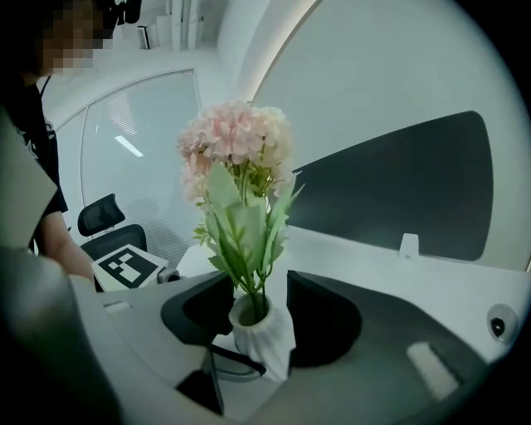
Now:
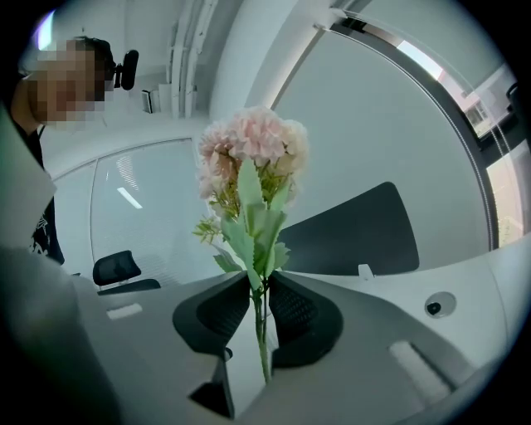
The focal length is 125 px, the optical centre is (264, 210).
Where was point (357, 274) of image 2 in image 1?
[397, 247]
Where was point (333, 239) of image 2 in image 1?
[377, 187]
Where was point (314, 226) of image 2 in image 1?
[348, 163]
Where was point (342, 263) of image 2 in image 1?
[378, 226]
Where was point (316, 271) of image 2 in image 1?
[333, 232]
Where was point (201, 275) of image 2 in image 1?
[196, 221]
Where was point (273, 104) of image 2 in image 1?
[300, 21]
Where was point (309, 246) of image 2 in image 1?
[333, 195]
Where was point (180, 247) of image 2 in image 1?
[174, 190]
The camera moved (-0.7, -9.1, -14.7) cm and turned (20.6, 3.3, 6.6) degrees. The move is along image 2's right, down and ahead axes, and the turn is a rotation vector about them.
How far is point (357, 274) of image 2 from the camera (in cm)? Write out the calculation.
Match in image 1: (397, 247)
Lens distortion: too large to triangulate
Estimated depth ≈ 32.5 cm
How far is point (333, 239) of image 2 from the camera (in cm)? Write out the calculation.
Match in image 1: (377, 187)
Lens distortion: too large to triangulate
Estimated depth ≈ 37.6 cm
